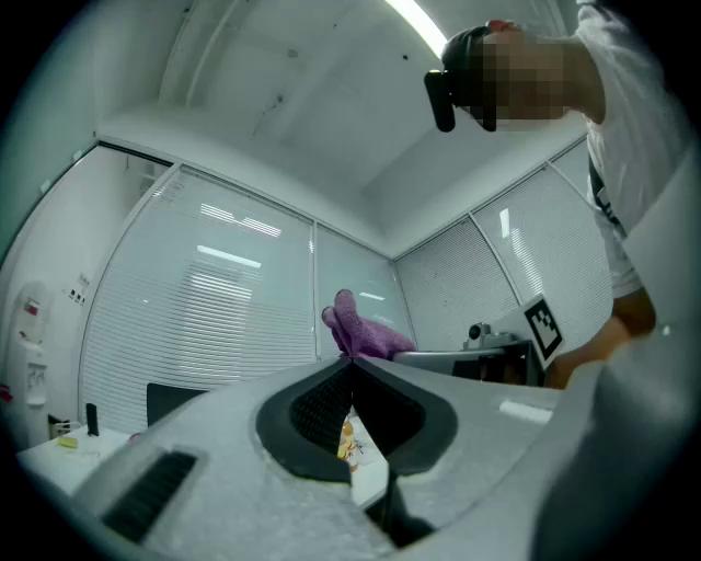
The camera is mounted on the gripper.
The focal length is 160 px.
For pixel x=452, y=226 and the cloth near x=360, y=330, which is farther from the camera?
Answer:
pixel x=452, y=226
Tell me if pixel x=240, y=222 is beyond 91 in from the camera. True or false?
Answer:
false
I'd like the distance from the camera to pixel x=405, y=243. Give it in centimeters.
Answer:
212.4 cm
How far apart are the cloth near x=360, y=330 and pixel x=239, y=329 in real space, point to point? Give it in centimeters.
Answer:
89.8 cm
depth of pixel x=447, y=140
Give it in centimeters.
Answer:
181.8 cm
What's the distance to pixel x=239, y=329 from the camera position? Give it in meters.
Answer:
0.760 m
